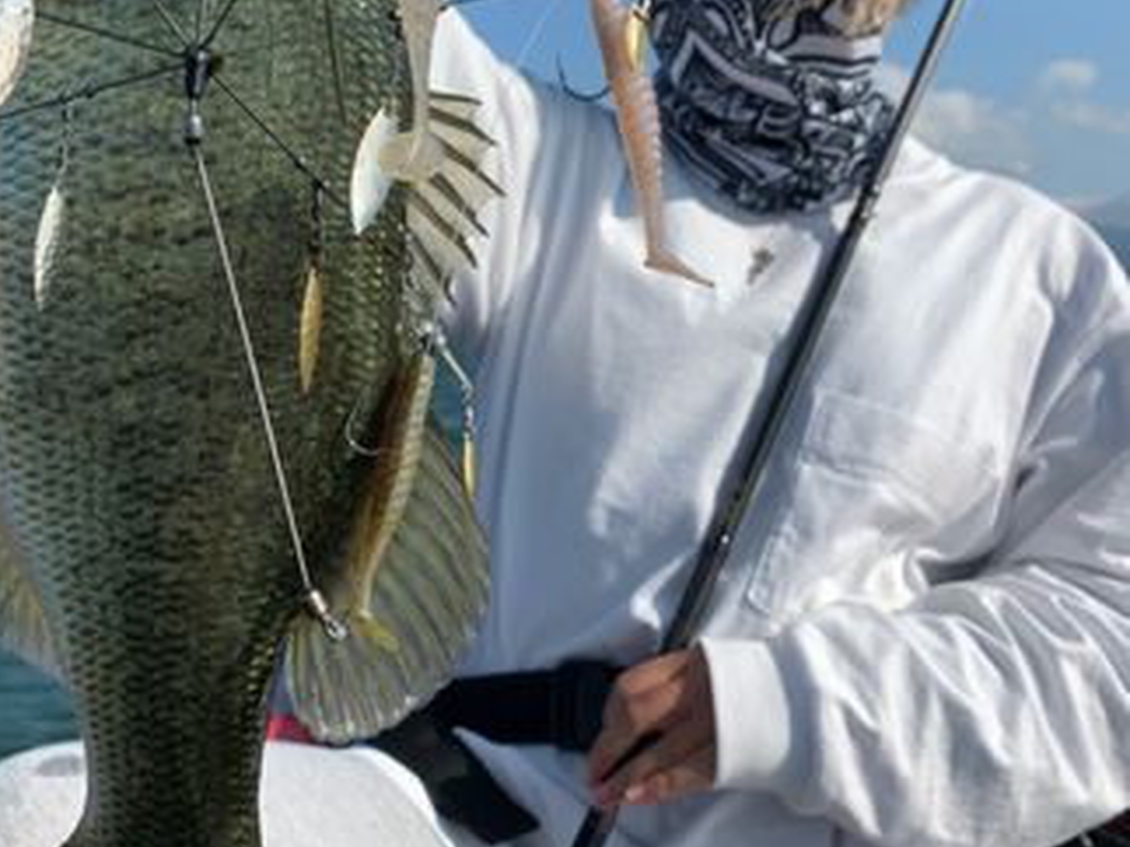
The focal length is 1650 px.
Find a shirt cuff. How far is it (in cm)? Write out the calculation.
Pixel: (757, 715)
Edge pixels: (736, 642), (778, 792)
Span in the image = √((778 − 736)² + (792 − 642)²) = 156 px
Physical span ≈ 9.4 cm
Distance from the camera = focal length × physical span ÷ span in the image = 1650 × 9.4 ÷ 156 = 99.4 cm
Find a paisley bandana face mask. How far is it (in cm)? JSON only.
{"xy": [764, 75], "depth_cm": 119.2}
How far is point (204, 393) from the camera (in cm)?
72.8
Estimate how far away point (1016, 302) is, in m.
1.162
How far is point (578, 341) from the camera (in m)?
1.145
